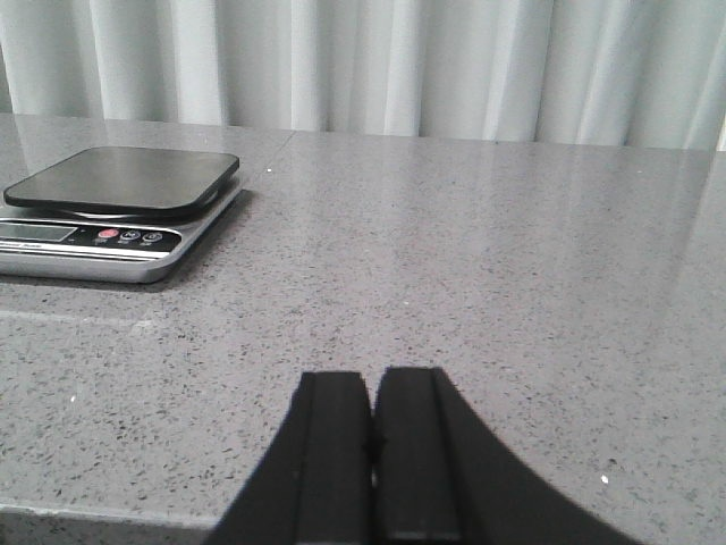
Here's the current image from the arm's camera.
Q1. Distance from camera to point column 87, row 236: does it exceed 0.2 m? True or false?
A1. True

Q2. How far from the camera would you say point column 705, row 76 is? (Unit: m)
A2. 0.727 m

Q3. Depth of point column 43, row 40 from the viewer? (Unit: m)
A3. 0.762 m

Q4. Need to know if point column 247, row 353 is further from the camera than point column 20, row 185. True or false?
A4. False

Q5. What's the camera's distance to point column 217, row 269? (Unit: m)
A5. 0.372 m

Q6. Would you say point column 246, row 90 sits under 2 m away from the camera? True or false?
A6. True

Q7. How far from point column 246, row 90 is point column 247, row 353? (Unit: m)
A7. 0.579 m

